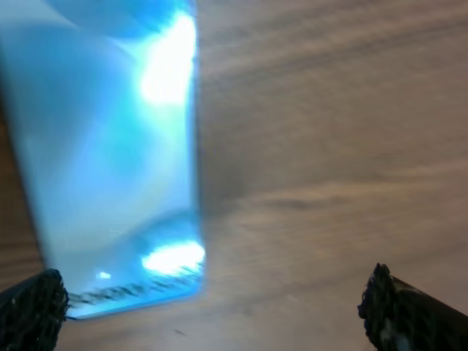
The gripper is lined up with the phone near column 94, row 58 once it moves 4.8 centimetres to the left and 5.9 centimetres up.
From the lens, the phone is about 12.1 centimetres away.
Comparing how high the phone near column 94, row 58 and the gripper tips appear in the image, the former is higher.
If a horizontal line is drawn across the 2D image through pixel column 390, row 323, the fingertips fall above it.
